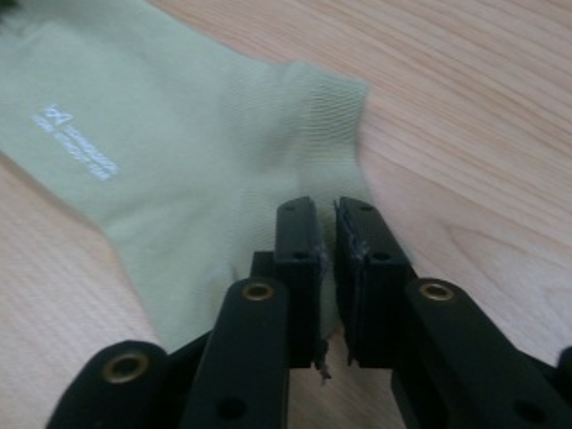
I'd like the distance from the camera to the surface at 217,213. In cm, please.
approximately 10.0 centimetres
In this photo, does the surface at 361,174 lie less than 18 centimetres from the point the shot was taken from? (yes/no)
yes
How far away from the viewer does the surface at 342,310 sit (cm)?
approximately 8.6 centimetres
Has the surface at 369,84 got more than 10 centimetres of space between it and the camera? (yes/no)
yes
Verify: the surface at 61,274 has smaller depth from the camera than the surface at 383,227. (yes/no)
no
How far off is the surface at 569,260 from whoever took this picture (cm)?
approximately 11.2 centimetres
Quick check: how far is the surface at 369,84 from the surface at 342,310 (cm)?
approximately 9.0 centimetres
